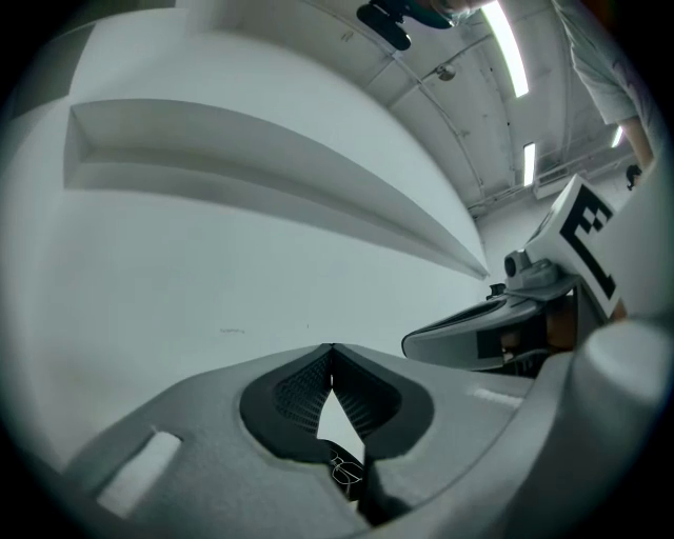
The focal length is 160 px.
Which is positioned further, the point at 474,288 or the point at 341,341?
the point at 474,288

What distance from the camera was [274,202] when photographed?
41.3 cm

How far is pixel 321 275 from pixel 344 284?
0.276 feet

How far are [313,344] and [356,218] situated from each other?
0.468m

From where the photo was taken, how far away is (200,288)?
267 millimetres

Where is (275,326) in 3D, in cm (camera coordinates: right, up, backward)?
(-13.7, -13.6, -33.7)

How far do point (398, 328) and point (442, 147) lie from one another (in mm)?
2553

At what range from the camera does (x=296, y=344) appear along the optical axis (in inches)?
13.86

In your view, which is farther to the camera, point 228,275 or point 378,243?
point 378,243

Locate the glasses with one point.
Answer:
(344, 471)

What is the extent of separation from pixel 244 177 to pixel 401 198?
550 mm

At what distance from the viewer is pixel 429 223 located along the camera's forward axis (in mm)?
760

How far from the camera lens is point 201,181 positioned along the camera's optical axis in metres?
0.303

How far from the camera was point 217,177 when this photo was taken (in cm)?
32.9

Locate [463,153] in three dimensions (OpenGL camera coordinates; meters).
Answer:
(1.931, 1.721, -1.686)

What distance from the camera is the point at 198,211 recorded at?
0.291m

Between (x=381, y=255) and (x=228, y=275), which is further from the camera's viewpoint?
(x=381, y=255)

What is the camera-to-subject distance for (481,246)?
271.6 cm
